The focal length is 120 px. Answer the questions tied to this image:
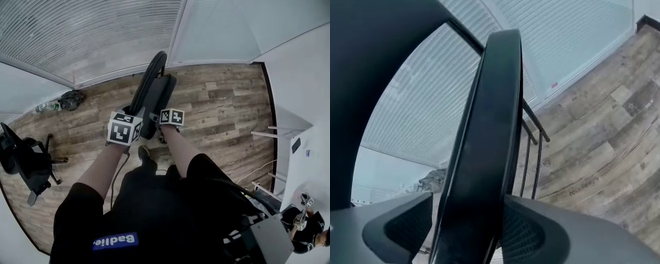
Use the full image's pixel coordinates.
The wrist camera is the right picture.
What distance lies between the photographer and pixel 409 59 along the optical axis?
0.390m

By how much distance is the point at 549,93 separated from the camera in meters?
0.823

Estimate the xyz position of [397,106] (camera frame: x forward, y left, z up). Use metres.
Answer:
(0.512, 0.506, 0.142)

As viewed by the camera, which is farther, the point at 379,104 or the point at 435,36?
the point at 379,104

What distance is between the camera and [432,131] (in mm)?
742

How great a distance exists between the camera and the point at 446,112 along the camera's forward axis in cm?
66.9

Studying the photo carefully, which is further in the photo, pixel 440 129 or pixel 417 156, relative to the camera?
pixel 417 156

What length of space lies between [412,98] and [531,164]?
2.561 ft

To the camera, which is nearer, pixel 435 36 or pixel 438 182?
pixel 435 36

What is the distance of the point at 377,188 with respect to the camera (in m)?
1.139

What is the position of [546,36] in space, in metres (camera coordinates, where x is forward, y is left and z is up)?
(0.528, -0.275, 0.466)

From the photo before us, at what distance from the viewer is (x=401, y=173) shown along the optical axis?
1.028m

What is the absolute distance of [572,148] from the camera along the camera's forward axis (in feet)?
2.222

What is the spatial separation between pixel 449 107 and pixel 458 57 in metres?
0.276

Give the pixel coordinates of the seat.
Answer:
(484, 165)

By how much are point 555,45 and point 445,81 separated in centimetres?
61.0

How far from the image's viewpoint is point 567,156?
0.677 m

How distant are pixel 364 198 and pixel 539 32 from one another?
3.226m
